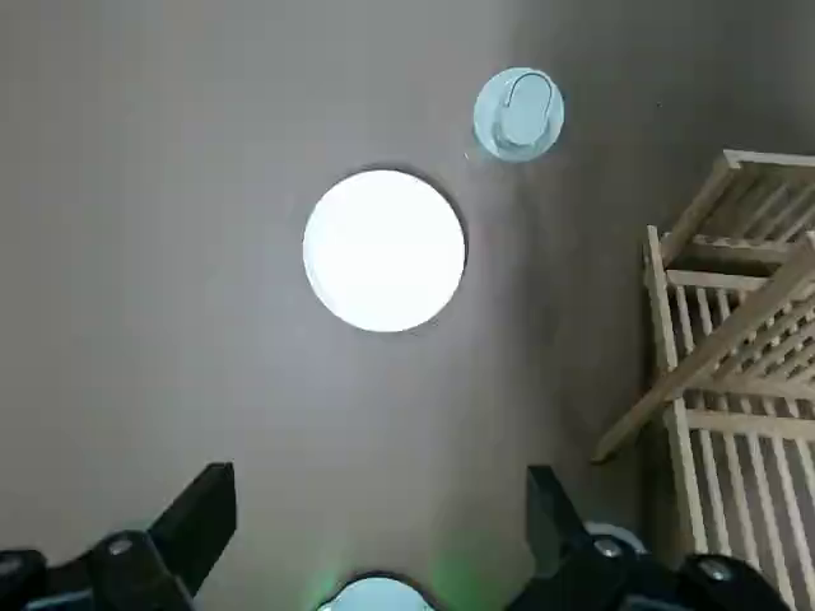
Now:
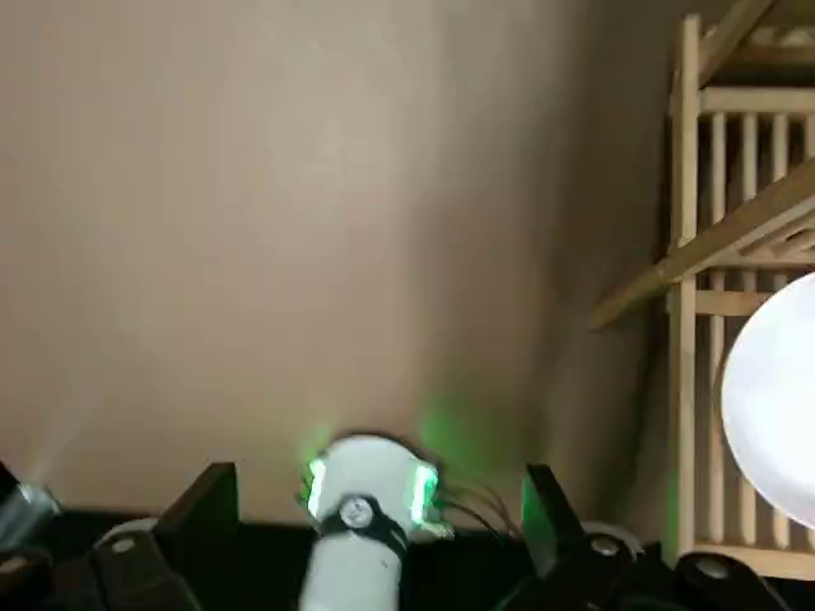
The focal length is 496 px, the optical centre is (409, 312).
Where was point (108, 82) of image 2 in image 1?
[224, 235]
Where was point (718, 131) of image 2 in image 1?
[681, 297]
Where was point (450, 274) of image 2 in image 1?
[474, 406]
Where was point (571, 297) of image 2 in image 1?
[576, 431]
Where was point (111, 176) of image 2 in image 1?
[200, 306]
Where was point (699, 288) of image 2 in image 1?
[687, 406]
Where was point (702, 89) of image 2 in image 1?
[666, 270]
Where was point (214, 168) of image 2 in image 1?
[290, 305]
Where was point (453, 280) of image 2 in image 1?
[477, 412]
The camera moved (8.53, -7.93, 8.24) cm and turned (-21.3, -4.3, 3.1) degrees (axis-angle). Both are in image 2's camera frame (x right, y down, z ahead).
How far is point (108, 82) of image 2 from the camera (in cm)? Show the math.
In image 1: (224, 235)
Lens distortion: small
Corrected for the turn = (224, 235) rotated by (21.3, 4.3, -3.1) degrees = (234, 41)
Disparity in x = 234 - 108 = 126 px
Pixels from centre = 234 - 409 = -175 px
Depth = (focal length · move right - pixels from centre · move ahead) / disparity = (496 · 8.53 - (-175) · 8.24) / 126 = (4230.88 - (-1442)) / 126 = 5672.88 / 126 = 45.0 cm
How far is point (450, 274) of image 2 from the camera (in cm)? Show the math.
In image 1: (474, 406)
Lens distortion: small
Corrected for the turn = (474, 406) rotated by (21.3, 4.3, -3.1) degrees = (513, 215)
Disparity in x = 513 - 450 = 63 px
Pixels from centre = 513 - 409 = 104 px
Depth = (focal length · move right - pixels from centre · move ahead) / disparity = (496 · 8.53 - 104 · 8.24) / 63 = (4230.88 - 856.96) / 63 = 3373.92 / 63 = 53.6 cm
